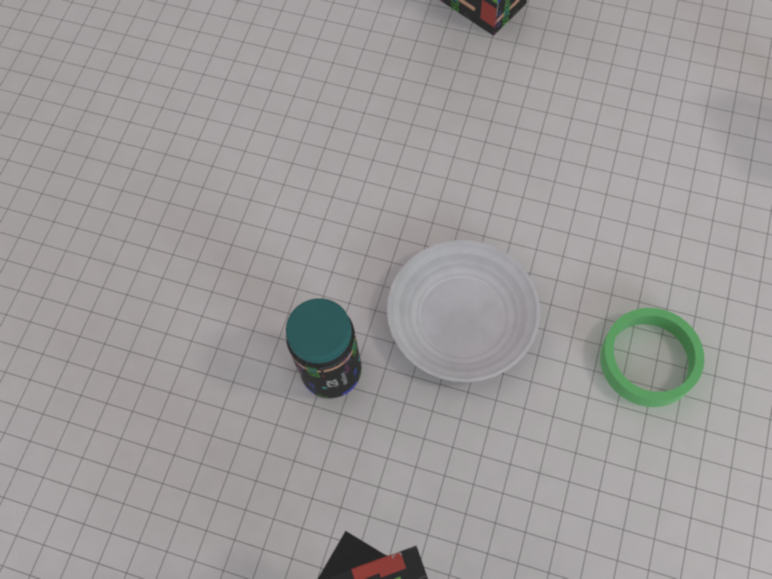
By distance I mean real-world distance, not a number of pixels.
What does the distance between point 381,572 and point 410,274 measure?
43.8 cm

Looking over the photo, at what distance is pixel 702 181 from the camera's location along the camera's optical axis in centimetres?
89.9

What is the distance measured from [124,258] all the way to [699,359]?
22.99 inches

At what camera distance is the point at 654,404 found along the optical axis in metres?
0.799

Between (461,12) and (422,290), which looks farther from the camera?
(461,12)

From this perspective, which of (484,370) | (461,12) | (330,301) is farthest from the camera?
(461,12)

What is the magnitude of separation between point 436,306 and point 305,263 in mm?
144

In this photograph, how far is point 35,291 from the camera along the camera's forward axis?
87.8 cm

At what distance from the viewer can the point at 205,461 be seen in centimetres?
80.2

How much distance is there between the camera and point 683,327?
2.662ft

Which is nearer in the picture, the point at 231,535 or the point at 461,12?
the point at 231,535

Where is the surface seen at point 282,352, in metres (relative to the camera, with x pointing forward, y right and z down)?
(0.842, -0.102, 0.063)

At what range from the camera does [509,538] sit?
765 millimetres

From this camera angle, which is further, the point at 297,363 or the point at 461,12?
the point at 461,12

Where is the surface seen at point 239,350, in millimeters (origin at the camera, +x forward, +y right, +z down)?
(844, -146, 60)

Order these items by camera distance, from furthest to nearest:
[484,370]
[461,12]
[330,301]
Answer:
[461,12] → [484,370] → [330,301]

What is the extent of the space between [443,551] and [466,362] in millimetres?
177

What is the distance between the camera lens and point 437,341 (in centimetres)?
83.6

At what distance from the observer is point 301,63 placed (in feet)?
3.209

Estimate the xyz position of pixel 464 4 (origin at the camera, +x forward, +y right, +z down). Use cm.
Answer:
(97.7, 9.0, -32.8)

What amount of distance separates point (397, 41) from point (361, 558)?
1.980 ft

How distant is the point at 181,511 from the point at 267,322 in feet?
0.648

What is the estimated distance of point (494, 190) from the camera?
35.59 inches
